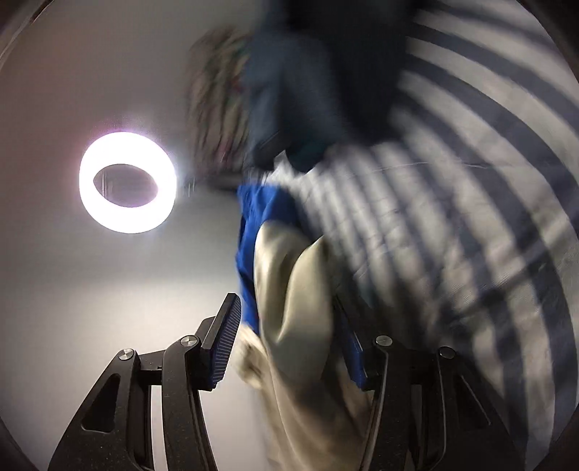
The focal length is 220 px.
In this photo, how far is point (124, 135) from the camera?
361mm

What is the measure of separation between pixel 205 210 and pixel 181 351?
1.057 meters

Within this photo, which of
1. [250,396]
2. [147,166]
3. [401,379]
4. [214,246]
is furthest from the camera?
[214,246]

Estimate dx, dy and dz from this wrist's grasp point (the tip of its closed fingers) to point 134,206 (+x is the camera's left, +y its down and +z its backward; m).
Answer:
(0.406, -0.129, -0.377)

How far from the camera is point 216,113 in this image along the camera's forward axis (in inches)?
34.28

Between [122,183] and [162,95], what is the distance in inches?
45.07

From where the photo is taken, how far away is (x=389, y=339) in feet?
0.242

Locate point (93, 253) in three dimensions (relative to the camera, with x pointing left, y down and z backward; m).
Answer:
(0.881, 0.057, -0.759)

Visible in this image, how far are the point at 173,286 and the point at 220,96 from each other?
832 millimetres

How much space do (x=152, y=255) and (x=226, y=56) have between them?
905 millimetres

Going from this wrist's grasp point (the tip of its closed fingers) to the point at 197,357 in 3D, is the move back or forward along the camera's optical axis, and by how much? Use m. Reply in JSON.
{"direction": "back", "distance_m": 0.055}

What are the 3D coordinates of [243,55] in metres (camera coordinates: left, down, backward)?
(0.166, -0.777, -0.689)

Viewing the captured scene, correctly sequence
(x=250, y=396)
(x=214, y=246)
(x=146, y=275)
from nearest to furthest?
(x=250, y=396) < (x=146, y=275) < (x=214, y=246)

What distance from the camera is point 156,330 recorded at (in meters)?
0.674

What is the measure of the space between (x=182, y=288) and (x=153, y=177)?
19.42 inches

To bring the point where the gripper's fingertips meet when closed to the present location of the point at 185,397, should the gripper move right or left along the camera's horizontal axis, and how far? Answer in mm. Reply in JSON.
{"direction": "left", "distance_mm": 30}

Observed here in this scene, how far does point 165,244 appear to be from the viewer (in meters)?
0.893

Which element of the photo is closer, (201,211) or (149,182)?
(149,182)

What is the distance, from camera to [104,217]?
491mm

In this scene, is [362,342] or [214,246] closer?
[362,342]

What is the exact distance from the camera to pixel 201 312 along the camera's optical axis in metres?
0.765

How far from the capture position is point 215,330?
0.090m

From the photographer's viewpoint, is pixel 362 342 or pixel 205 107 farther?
pixel 205 107

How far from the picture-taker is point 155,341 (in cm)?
64.8

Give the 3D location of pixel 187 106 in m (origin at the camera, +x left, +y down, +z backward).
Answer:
(0.435, -0.609, -0.816)

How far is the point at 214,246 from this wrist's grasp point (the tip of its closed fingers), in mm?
868

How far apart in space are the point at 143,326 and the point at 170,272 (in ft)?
0.827
